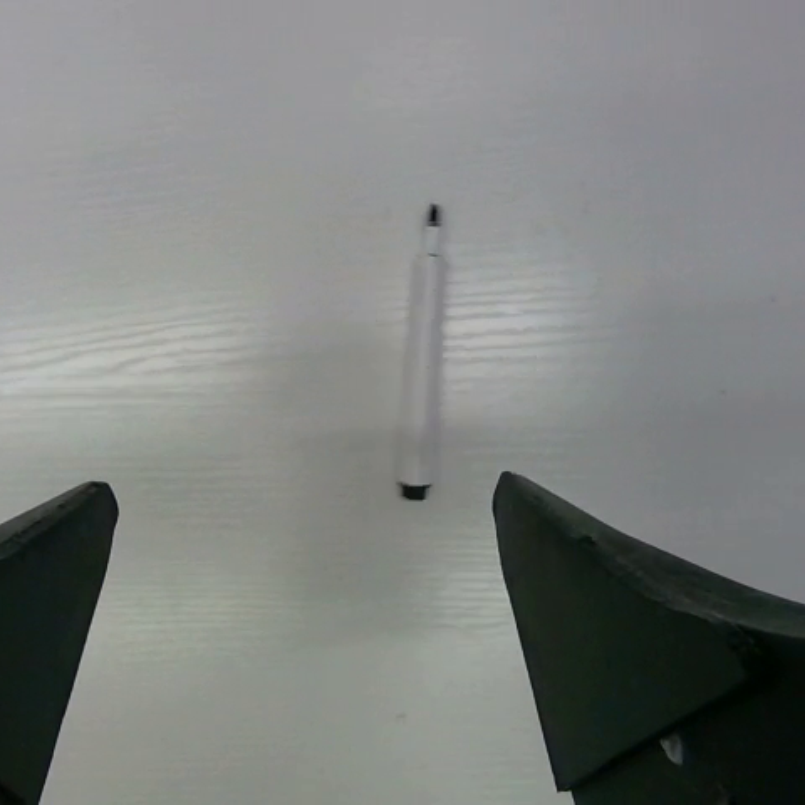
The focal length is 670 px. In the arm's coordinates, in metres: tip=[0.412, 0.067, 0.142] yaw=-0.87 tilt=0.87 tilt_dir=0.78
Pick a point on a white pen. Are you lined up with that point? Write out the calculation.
White pen: pixel (420, 393)
Spot straight below the gripper: (342, 453)
Gap right in the image ≈ 0.031 m
Gap up in the image ≈ 0.022 m
Image right, in the arm's axes = (cos(yaw), sin(yaw)) = (cos(-0.87), sin(-0.87)) = (0.645, -0.764)
Image up, in the arm's axes = (-sin(yaw), cos(yaw)) = (0.764, 0.645)
Move = gap right * image right + gap up * image up = 0.031 * (0.645, -0.764) + 0.022 * (0.764, 0.645) = (0.037, -0.009) m
Target = tip + move = (0.412, 0.067) + (0.037, -0.009) = (0.449, 0.058) m
Distance to move = sqrt(0.037^2 + (-0.009)^2) = 0.038 m
Lined up (within 0.02 m)? 0.038 >= 0.02, so no
